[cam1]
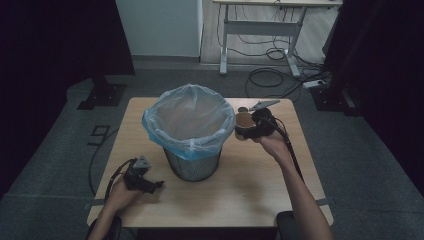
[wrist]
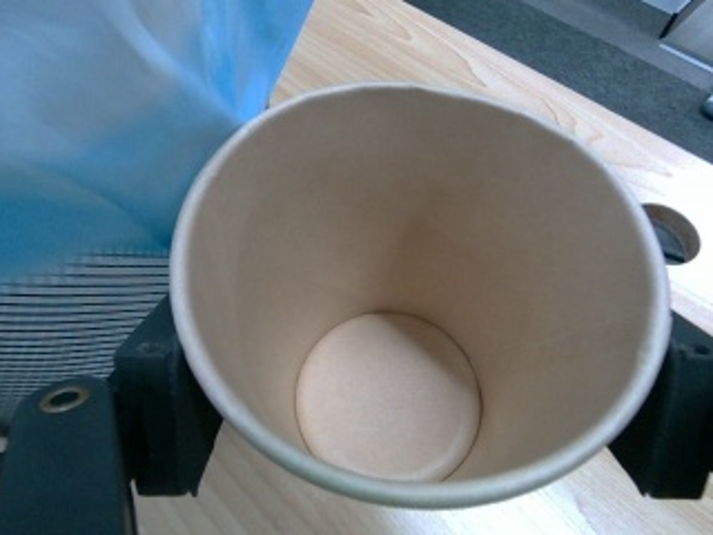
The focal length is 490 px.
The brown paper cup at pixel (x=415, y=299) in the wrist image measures 7.4 cm across.
